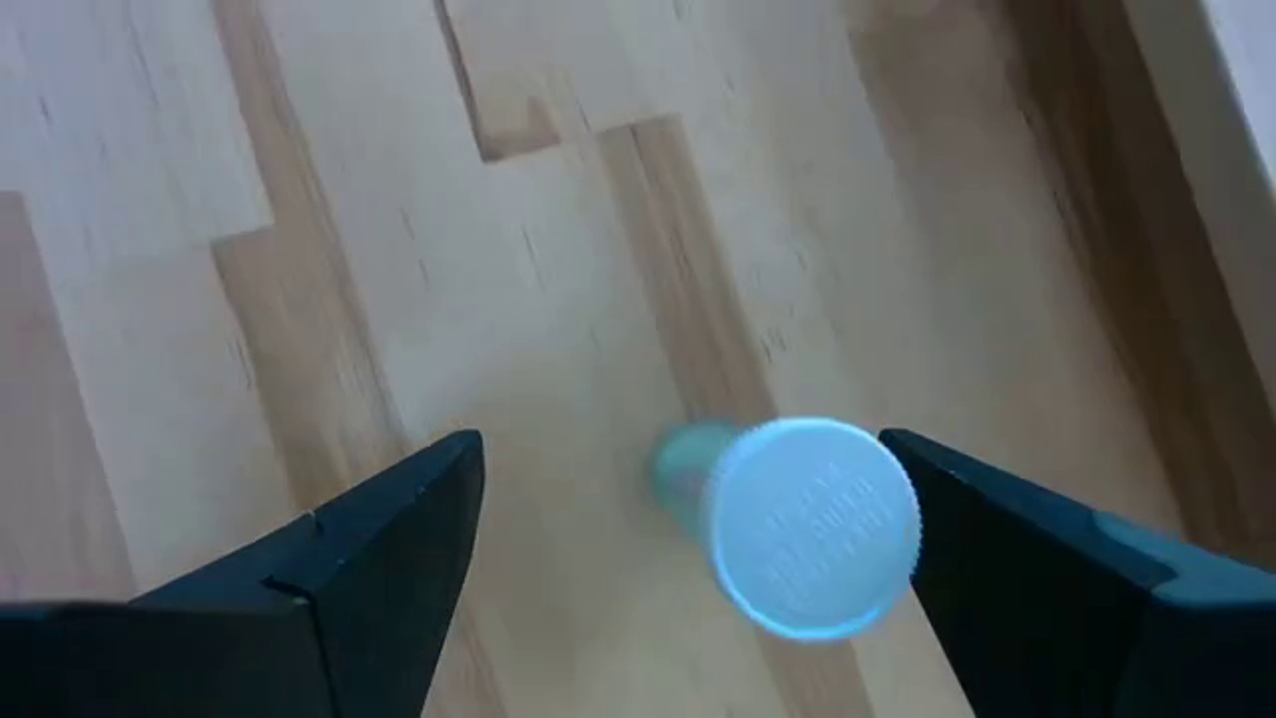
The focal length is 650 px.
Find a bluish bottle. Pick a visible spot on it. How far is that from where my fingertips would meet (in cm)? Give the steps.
Where the fingertips would meet: pixel (700, 473), depth ≈ 10.9 cm
Bluish bottle: pixel (816, 527), depth ≈ 8.0 cm
Ahead = object depth − fingertip depth = 8.0 − 10.9 = -2.9 cm
Right of the fingertips ≈ 1.1 cm
Down from the fingertips ≈ 0.2 cm
Straight-line distance = √(ahead² + right² + down²) = √((-2.9)² + 1.1² + 0.2²) = 3.1 cm
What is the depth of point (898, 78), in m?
0.149
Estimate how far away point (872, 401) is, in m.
0.143
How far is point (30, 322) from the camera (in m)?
0.125
